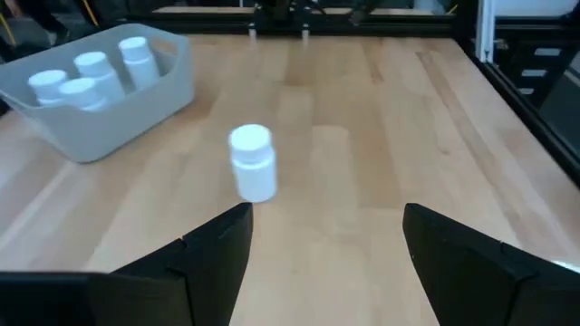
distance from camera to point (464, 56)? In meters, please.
0.527
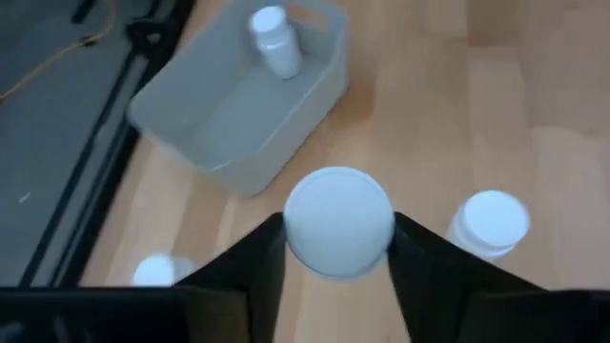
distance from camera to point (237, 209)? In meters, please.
0.312
